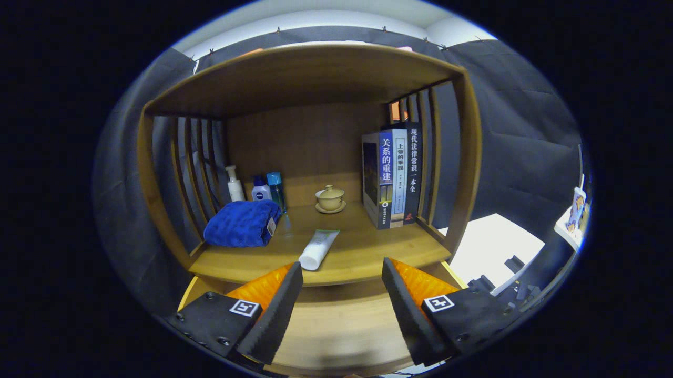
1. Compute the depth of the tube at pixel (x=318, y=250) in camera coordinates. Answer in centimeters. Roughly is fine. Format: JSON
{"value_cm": 35}
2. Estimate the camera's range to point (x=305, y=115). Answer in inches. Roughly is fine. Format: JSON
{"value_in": 20}
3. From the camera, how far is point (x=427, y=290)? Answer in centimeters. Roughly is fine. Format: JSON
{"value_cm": 8}
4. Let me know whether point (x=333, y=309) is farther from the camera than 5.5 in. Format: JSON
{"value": true}
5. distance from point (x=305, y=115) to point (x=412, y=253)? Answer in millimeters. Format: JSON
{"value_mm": 570}
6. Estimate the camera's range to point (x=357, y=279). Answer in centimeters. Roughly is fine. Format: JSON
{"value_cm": 29}
